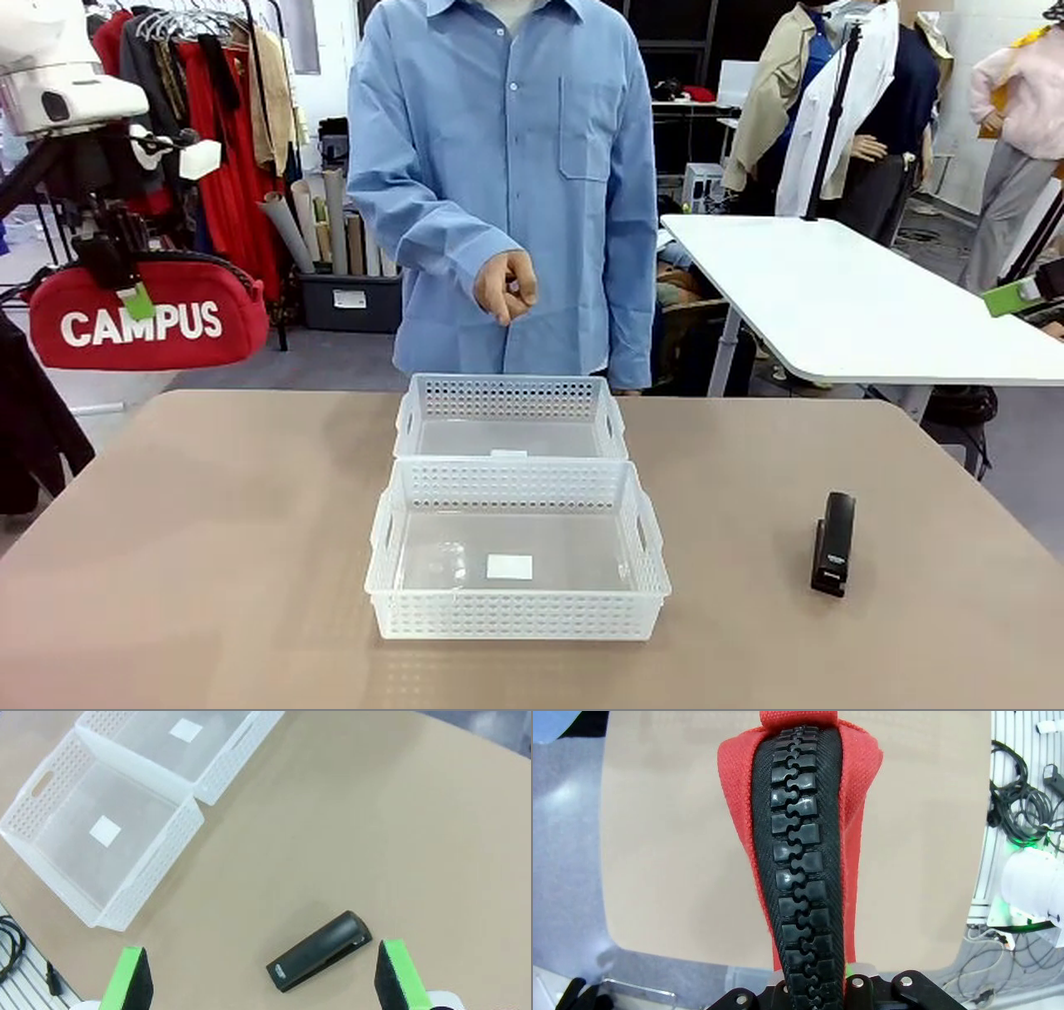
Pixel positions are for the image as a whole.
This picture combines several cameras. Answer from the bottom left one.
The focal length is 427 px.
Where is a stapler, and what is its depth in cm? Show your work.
Location: (319, 950)
Endpoints: (272, 979), (364, 922)
Apparent size = sqrt((364 - 272)^2 + (979 - 922)^2) = 108 px
Actual size: about 11.5 cm
Depth = focal length * actual size / apparent size = 427 * 11.5 / 108 = 45.5 cm
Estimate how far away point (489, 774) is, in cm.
51.0
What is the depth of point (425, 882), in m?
0.475
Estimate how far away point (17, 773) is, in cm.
76.2
